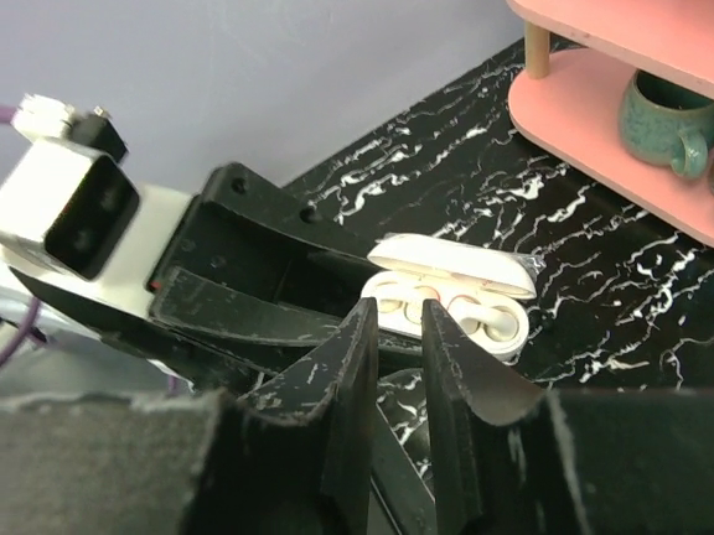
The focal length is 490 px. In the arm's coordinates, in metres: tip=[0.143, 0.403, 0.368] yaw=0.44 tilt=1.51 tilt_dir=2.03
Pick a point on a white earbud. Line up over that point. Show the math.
White earbud: pixel (500, 323)
Spot straight below the gripper: (503, 495)
Offset right in the picture ≈ 0.028 m
Offset up in the picture ≈ 0.011 m
Picture right, in the arm's axes = (cos(yaw), sin(yaw)) = (cos(0.44), sin(0.44)) = (0.905, 0.426)
Picture up, in the arm's axes = (-sin(yaw), cos(yaw)) = (-0.426, 0.905)
Move = offset right * picture right + offset up * picture up = 0.028 * (0.905, 0.426) + 0.011 * (-0.426, 0.905) = (0.021, 0.022) m
New position = tip + move = (0.143, 0.403) + (0.021, 0.022) = (0.164, 0.425) m
Length of the move = sqrt(0.021^2 + 0.022^2) = 0.030 m
Lined up to begin with (within 0.02 m)? 0.030 >= 0.02, so no
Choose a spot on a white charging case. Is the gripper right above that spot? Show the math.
White charging case: pixel (439, 268)
Spot straight below the gripper: (503, 495)
Offset right in the picture ≈ 0.010 m, ignoring height (the point only appears left of the landing spot because of the viewpoint)
Offset up in the picture ≈ 0.028 m
Picture right, in the arm's axes = (cos(yaw), sin(yaw)) = (cos(0.44), sin(0.44)) = (0.905, 0.426)
Picture up, in the arm's axes = (-sin(yaw), cos(yaw)) = (-0.426, 0.905)
Move = offset right * picture right + offset up * picture up = 0.010 * (0.905, 0.426) + 0.028 * (-0.426, 0.905) = (-0.003, 0.030) m
New position = tip + move = (0.143, 0.403) + (-0.003, 0.030) = (0.140, 0.433) m
Length of the move = sqrt((-0.003)^2 + 0.030^2) = 0.030 m
Lined up (within 0.02 m)? 0.030 >= 0.02, so no
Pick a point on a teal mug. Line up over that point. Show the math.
Teal mug: pixel (671, 125)
Spot straight below the gripper: (503, 495)
Offset right in the picture ≈ 0.209 m
Offset up in the picture ≈ 0.297 m
Picture right, in the arm's axes = (cos(yaw), sin(yaw)) = (cos(0.44), sin(0.44)) = (0.905, 0.426)
Picture up, in the arm's axes = (-sin(yaw), cos(yaw)) = (-0.426, 0.905)
Move = offset right * picture right + offset up * picture up = 0.209 * (0.905, 0.426) + 0.297 * (-0.426, 0.905) = (0.063, 0.358) m
New position = tip + move = (0.143, 0.403) + (0.063, 0.358) = (0.206, 0.761) m
Length of the move = sqrt(0.063^2 + 0.358^2) = 0.364 m
Lined up to begin with (within 0.02 m)? 0.364 >= 0.02, so no
